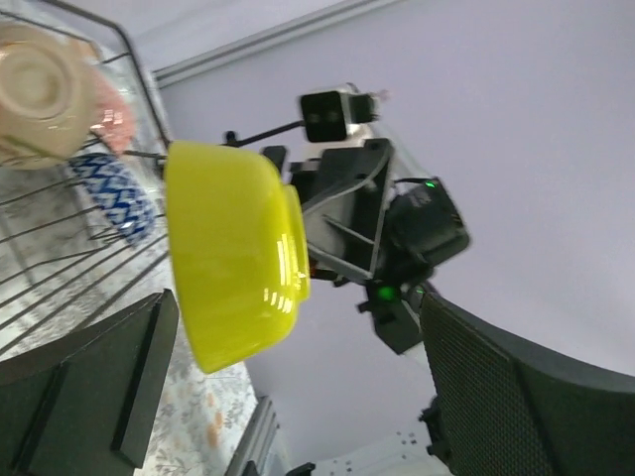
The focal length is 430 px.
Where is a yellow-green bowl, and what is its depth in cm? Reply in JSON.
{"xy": [232, 212], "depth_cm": 16.5}
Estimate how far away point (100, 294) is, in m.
0.50
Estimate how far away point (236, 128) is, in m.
0.89
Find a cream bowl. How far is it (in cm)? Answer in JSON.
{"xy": [25, 79], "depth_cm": 31.5}
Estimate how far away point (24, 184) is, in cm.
42.7
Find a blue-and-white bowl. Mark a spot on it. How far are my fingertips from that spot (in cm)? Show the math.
Where the fingertips would meet: at (294, 296), depth ≈ 14.9 cm
Blue-and-white bowl: at (115, 192), depth ≈ 41.2 cm
Ahead = object depth − fingertip depth = 41.2 − 14.9 = 26.3 cm
Right of the fingertips ≈ -17.7 cm
Down from the fingertips ≈ -6.7 cm
Distance = √(ahead² + right² + down²) = √(26.3² + (-17.7)² + (-6.7)²) = 32.4 cm
